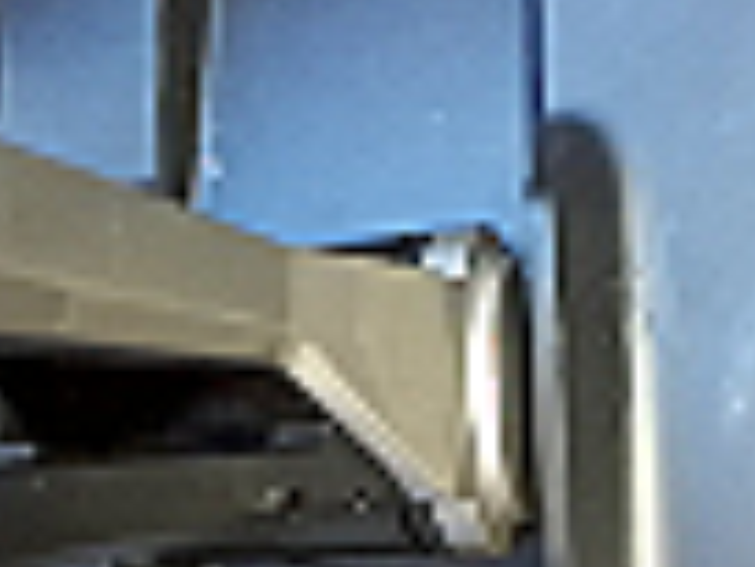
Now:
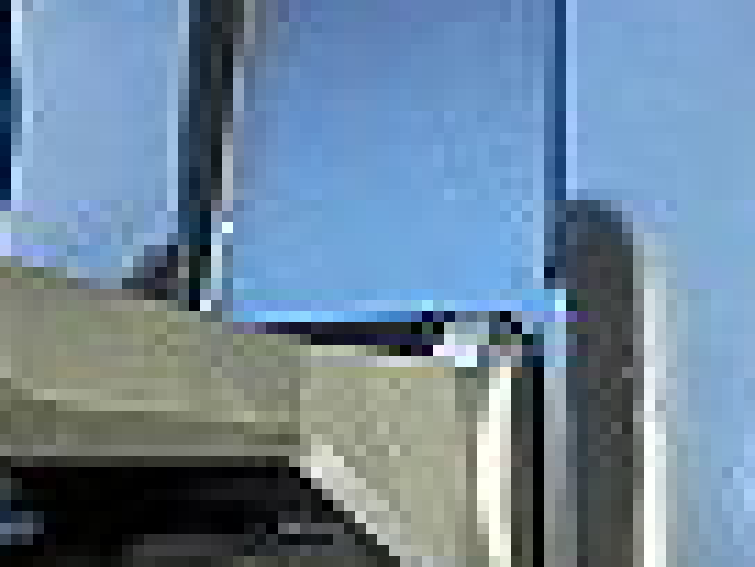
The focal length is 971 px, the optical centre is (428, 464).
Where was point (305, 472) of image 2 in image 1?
[292, 373]
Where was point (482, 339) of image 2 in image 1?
[470, 249]
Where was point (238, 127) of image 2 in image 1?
[216, 62]
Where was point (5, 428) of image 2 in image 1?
out of view
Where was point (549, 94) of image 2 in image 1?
[527, 12]
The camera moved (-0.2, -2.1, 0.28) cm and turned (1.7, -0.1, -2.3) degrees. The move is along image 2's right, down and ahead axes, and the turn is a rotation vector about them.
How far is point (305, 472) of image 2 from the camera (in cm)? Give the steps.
Same point in image 1: (292, 373)
Lens distortion: small
With the camera's turn undone = (292, 373) rotated by (-1.7, 0.1, 2.3) degrees = (297, 397)
Disparity in y = 397 - 472 = -75 px
Pixels from centre = 397 - 464 = -67 px
Depth = (focal length × move down - pixels from centre × move ahead) / disparity = (971 × (-2.1) - (-67) × 0.28) / (-75) = (-2039.1 - (-18.76)) / (-75) = -2020.34 / (-75) = 26.9 cm
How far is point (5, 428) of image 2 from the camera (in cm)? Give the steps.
Same point in image 1: out of view, so can't triangulate
Depth by eye ≈ 15.8 cm
